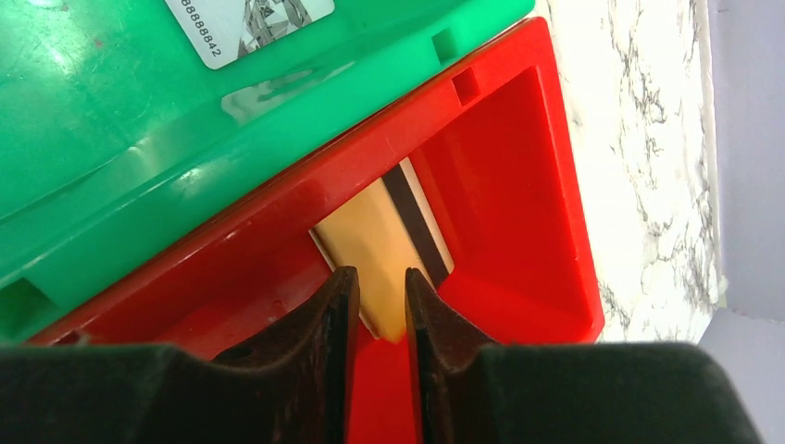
What is the Euclidean distance from the gripper fingertips to the thin card at (230, 27)? Tell me briefly.
0.10 m.
